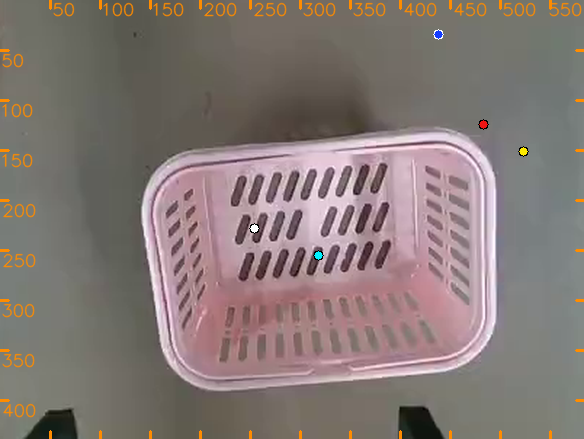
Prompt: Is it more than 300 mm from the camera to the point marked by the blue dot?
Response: Yes

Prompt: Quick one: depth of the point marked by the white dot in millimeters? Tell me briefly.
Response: Approximately 598 mm.

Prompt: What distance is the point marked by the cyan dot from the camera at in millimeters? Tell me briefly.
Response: Roughly 606 mm.

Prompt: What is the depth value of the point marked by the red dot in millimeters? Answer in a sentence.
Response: The camera is 576 mm from the point marked by the red dot.

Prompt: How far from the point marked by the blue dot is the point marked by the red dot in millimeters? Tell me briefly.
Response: About 101 mm, straight-line.

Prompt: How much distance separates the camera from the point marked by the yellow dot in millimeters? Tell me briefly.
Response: 583 mm or so.

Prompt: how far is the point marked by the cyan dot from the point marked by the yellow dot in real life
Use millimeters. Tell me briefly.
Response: Straight line: 236 mm.

